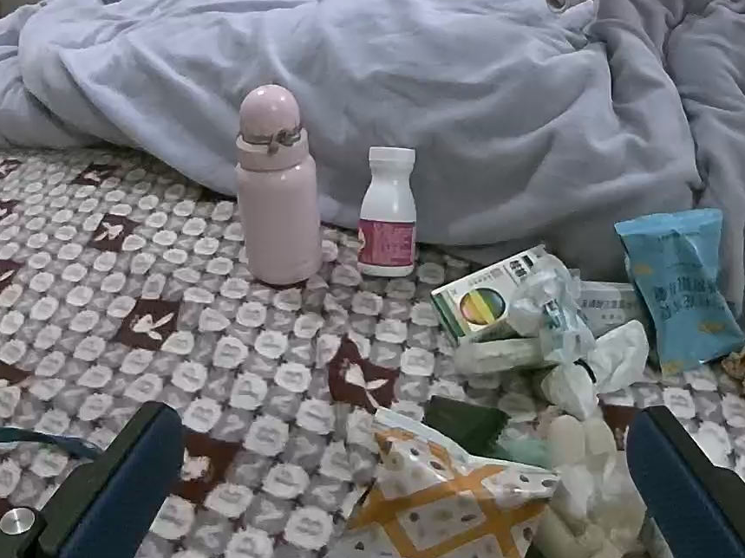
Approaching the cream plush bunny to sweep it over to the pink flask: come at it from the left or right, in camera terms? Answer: right
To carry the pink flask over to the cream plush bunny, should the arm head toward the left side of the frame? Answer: no
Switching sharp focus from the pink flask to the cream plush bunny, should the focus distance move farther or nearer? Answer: nearer
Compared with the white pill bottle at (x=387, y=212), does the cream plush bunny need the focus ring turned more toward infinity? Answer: no
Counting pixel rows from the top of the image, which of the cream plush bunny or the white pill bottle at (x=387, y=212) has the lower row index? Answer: the white pill bottle
